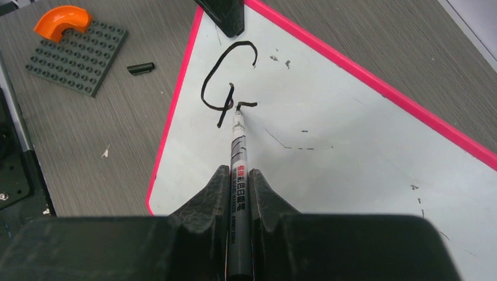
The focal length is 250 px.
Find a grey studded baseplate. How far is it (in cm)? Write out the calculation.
Pixel: (71, 62)
Opposite edges: (58, 83), (93, 19)
Apparent span = sqrt((93 - 58)^2 + (83 - 19)^2) = 73 px
Actual span ≈ 12.2 cm
Distance from the camera = focal length * actual span / apparent span = 250 * 12.2 / 73 = 41.8 cm
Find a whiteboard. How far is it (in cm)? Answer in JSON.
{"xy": [351, 158], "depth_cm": 17.0}
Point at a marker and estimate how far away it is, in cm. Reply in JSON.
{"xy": [240, 269], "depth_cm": 8.7}
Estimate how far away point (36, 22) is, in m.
0.439
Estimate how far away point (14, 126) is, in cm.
39.8
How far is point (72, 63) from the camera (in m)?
0.407
